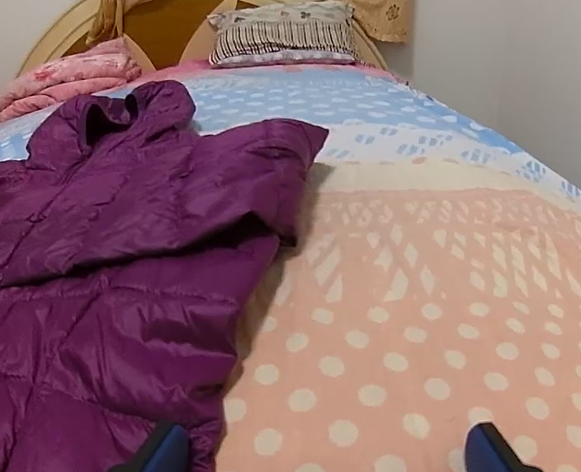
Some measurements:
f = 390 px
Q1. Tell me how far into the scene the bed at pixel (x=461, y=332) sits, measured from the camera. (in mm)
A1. The distance from the camera to the bed at pixel (x=461, y=332) is 153 millimetres.

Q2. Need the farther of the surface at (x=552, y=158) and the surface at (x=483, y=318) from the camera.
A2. Between the surface at (x=552, y=158) and the surface at (x=483, y=318), the greater distance from the camera belongs to the surface at (x=552, y=158).

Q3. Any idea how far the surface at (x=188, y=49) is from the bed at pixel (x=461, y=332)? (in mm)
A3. The distance from the surface at (x=188, y=49) to the bed at pixel (x=461, y=332) is 1813 millimetres.

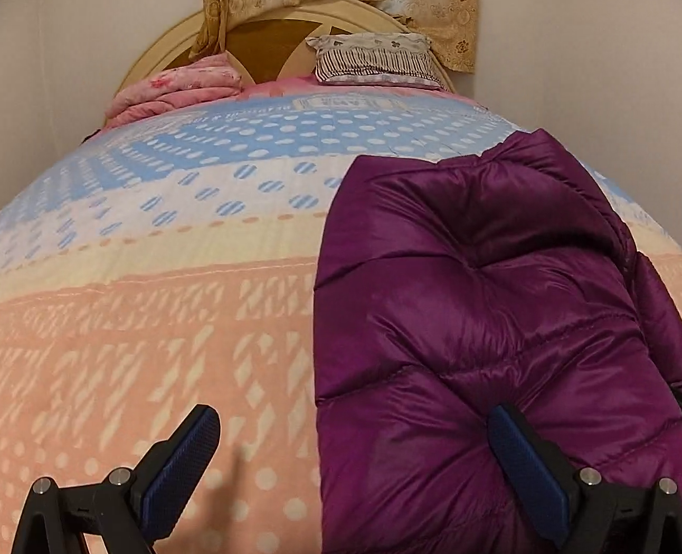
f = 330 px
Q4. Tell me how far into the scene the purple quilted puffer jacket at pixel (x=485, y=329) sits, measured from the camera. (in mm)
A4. The distance from the camera to the purple quilted puffer jacket at pixel (x=485, y=329) is 110 millimetres.

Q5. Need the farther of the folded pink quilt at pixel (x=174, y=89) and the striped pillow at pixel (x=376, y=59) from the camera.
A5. Between the folded pink quilt at pixel (x=174, y=89) and the striped pillow at pixel (x=376, y=59), the greater distance from the camera belongs to the striped pillow.

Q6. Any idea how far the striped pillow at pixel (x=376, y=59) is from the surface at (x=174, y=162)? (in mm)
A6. The distance from the striped pillow at pixel (x=376, y=59) to the surface at (x=174, y=162) is 1184 millimetres.

